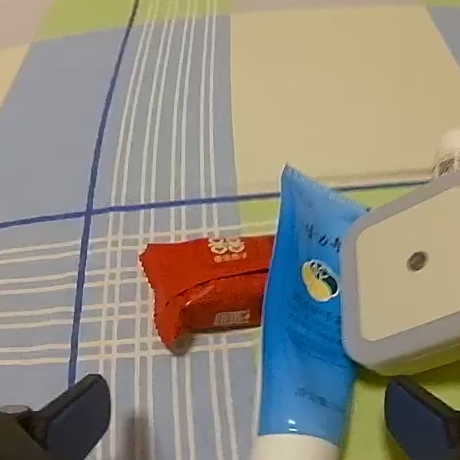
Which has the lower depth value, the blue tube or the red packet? The blue tube
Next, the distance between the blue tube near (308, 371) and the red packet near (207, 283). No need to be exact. About 2 inches
